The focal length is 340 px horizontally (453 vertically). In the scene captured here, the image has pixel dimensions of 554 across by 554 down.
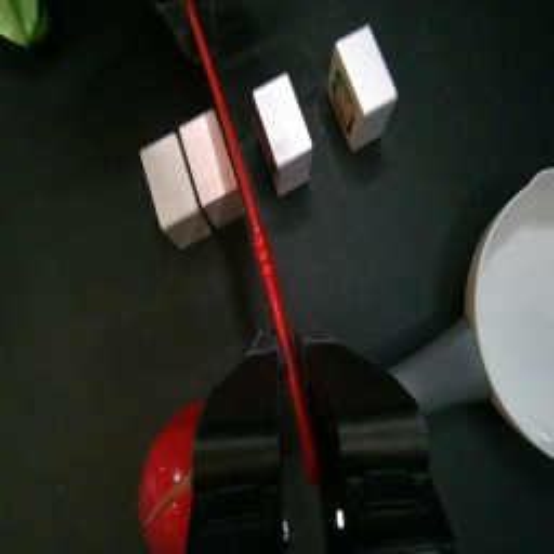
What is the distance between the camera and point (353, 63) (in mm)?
193

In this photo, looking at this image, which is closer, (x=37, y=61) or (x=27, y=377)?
(x=27, y=377)

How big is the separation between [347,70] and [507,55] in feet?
0.434

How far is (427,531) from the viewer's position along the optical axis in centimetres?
6.4

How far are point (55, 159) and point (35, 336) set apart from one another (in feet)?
0.296

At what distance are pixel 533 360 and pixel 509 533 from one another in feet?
0.240

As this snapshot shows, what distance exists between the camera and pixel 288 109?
0.186 meters

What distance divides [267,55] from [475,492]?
24.4 cm

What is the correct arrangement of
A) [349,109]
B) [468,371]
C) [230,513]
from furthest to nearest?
[349,109], [468,371], [230,513]

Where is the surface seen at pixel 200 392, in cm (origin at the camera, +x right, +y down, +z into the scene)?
(-4.6, 5.2, 19.9)

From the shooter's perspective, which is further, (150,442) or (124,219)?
(124,219)

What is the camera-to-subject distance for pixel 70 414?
0.198 m

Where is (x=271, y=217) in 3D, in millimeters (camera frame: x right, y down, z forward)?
(-5, -28, 218)

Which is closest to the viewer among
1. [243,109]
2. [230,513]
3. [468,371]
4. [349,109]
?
[230,513]

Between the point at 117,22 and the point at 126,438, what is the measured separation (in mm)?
219

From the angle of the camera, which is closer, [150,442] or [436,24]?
[150,442]

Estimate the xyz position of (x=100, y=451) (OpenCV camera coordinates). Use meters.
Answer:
(-0.103, 0.076, 0.195)

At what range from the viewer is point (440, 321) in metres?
0.204

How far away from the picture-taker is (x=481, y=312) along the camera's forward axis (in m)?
0.201

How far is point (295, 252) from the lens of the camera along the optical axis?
21.4 centimetres

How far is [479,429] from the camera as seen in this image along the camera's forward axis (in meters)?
0.192

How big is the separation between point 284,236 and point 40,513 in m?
0.184

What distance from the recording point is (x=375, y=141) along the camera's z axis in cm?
22.6
